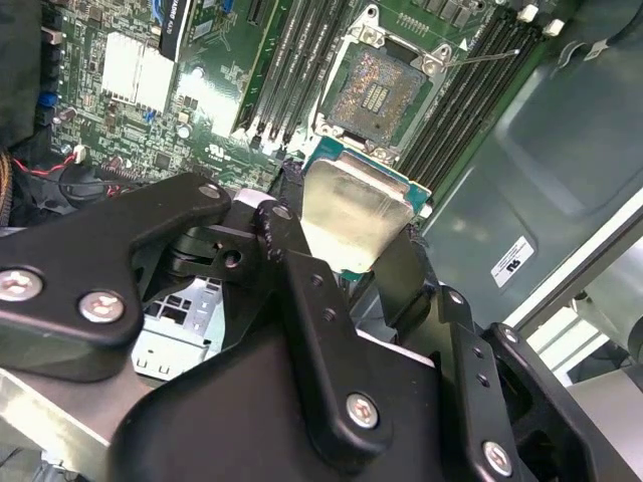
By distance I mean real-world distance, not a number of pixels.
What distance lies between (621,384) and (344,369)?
1.046 ft

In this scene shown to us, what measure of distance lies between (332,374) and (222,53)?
263 mm

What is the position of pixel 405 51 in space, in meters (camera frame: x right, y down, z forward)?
(0.058, -0.126, 0.266)

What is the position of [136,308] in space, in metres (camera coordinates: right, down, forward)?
(-0.029, 0.011, 0.064)

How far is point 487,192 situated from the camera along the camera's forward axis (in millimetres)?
279

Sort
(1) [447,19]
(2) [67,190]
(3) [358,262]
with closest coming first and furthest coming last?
(3) [358,262] < (1) [447,19] < (2) [67,190]

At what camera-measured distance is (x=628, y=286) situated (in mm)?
323

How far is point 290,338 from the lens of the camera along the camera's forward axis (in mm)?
75

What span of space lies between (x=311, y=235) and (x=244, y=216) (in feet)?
0.143

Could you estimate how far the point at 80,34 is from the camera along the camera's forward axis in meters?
0.265

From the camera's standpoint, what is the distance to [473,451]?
0.215ft

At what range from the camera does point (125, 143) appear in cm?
30.9

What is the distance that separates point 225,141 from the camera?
0.307 metres

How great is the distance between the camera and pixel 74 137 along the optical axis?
30.7 centimetres

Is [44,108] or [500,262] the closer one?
[500,262]

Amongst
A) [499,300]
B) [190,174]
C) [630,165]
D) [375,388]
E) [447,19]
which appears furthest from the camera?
[447,19]

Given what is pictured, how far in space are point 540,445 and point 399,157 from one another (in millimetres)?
244

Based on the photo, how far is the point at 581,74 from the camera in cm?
23.7

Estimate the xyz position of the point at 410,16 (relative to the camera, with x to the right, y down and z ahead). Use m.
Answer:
(0.059, -0.144, 0.256)

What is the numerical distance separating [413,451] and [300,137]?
26.3 centimetres

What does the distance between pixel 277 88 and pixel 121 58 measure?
0.352 feet

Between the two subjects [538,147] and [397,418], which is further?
[538,147]
